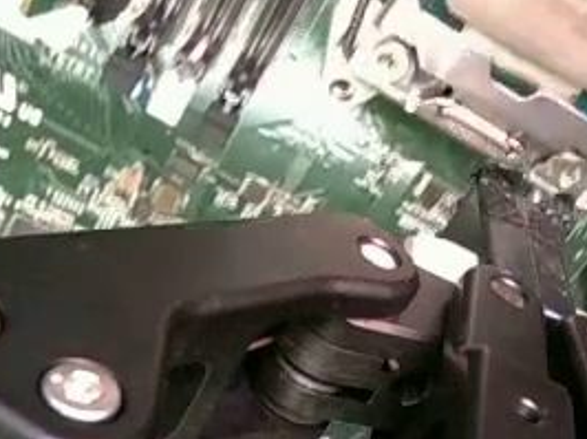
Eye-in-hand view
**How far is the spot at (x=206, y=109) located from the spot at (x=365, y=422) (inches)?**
3.5 in.

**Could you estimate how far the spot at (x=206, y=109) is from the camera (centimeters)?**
18.2 cm.

